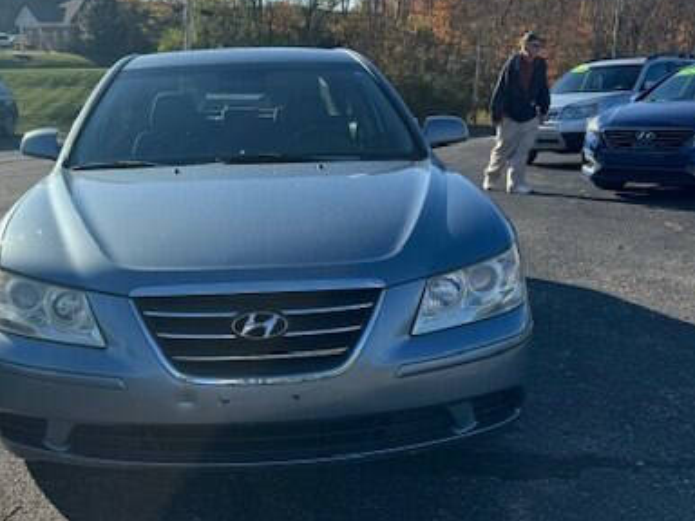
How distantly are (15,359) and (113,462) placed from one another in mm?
446

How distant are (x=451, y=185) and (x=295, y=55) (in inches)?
63.6

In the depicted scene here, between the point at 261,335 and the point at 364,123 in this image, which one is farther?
the point at 364,123

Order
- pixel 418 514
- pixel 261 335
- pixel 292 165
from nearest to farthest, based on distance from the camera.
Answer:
1. pixel 261 335
2. pixel 418 514
3. pixel 292 165

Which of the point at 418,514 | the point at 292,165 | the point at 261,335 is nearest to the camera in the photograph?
the point at 261,335

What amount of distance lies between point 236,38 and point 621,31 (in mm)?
19065

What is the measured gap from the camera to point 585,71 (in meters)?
14.9

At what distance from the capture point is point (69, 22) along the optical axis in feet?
252

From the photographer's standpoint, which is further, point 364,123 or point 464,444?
point 364,123

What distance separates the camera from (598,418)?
3.88 metres

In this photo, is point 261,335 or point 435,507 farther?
point 435,507

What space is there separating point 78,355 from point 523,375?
146cm

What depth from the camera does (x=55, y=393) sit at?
8.50ft

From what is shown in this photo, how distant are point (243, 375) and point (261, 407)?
111 millimetres

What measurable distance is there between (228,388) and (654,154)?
313 inches

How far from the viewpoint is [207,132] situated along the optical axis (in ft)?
13.1

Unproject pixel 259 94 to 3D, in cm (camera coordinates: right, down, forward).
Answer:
(-43, -81, 424)

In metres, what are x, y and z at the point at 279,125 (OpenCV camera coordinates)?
(-0.32, -0.63, 4.06)

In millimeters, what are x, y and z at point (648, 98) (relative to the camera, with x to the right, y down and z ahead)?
(3586, -1940, 10903)

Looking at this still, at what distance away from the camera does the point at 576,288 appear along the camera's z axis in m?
6.08

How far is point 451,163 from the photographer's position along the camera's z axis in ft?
47.7

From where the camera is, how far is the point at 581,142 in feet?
43.9

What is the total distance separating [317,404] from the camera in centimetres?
259
